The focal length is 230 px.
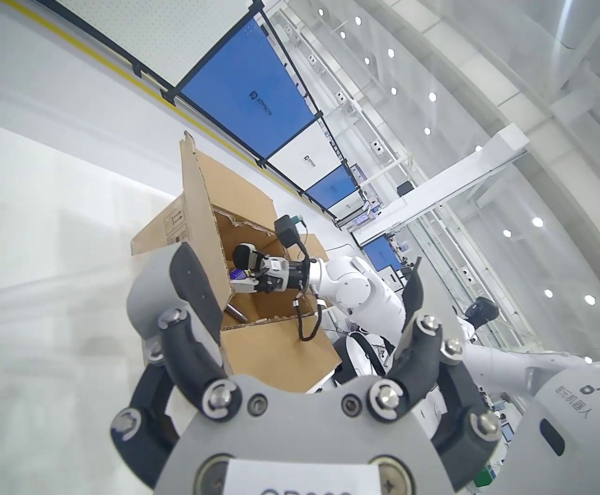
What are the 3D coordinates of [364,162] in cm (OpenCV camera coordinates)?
(173.0, -248.7, 649.7)

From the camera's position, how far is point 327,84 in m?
5.740

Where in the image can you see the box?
(197, 225)

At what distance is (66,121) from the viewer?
106.2 centimetres

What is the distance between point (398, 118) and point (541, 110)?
330.9 centimetres

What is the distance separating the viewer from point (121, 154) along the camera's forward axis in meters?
1.277

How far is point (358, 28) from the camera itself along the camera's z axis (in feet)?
19.430

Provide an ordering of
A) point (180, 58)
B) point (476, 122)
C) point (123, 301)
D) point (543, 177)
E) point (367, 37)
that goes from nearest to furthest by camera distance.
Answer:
point (123, 301), point (180, 58), point (543, 177), point (476, 122), point (367, 37)

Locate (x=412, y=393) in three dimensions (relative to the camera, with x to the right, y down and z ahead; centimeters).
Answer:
(3.0, 4.1, 6.1)

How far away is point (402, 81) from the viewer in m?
5.909

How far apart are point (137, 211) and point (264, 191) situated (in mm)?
2673

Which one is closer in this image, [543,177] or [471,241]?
[543,177]

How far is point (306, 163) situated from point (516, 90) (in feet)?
15.065

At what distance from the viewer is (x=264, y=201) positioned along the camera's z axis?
606 millimetres

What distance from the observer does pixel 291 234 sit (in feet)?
1.193

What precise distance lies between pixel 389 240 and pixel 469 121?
3.356m

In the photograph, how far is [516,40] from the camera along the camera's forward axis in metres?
3.522
